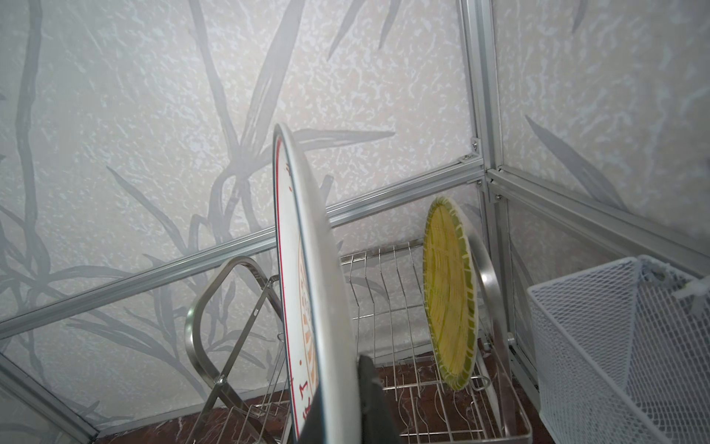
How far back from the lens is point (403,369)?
57.5 centimeters
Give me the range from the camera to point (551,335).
19.1 centimeters
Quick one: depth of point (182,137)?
43.5 centimeters
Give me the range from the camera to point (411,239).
52.1 centimeters
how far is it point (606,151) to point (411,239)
31.6 centimeters
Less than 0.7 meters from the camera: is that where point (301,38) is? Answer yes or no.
yes
